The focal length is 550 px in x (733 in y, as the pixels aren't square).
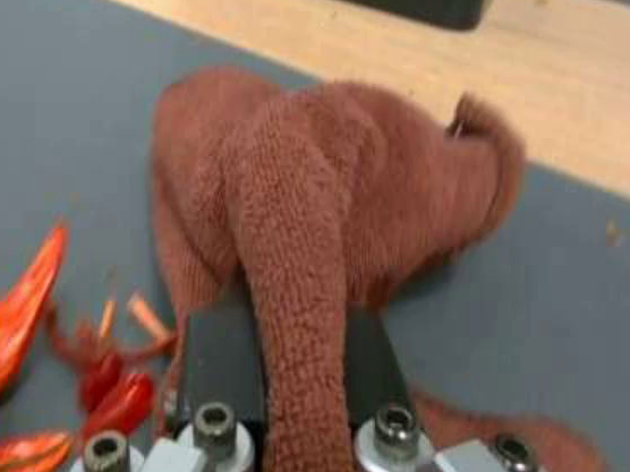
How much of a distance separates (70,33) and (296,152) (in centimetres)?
22.5

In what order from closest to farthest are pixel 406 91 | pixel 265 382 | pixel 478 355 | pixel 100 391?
pixel 265 382
pixel 100 391
pixel 478 355
pixel 406 91

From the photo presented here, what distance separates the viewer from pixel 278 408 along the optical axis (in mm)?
96

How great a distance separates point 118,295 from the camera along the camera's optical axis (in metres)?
0.17

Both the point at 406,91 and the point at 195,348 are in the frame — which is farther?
the point at 406,91

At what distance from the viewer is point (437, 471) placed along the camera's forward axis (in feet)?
0.27

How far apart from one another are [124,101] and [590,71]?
0.28m

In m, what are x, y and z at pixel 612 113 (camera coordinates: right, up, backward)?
(0.155, 0.048, -0.322)

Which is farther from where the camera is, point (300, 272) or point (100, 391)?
point (100, 391)

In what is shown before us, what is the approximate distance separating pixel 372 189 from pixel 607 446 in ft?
0.27

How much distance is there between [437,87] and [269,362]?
9.37 inches

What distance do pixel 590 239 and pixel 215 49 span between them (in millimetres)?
195

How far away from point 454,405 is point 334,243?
0.06 metres

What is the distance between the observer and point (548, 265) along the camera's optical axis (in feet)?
0.70

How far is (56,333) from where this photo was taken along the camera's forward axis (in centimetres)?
15.2

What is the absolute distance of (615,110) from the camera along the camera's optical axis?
1.074 feet

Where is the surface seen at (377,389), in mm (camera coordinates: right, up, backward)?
(11, -22, -105)

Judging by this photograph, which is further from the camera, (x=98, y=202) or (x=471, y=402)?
(x=98, y=202)

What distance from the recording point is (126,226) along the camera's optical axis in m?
0.19

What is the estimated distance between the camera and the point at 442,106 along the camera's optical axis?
300mm

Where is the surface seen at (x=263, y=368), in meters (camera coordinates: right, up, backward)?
(-0.010, -0.019, -0.104)

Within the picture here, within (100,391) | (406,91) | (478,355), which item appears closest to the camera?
(100,391)

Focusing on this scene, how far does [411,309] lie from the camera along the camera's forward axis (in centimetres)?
18.7
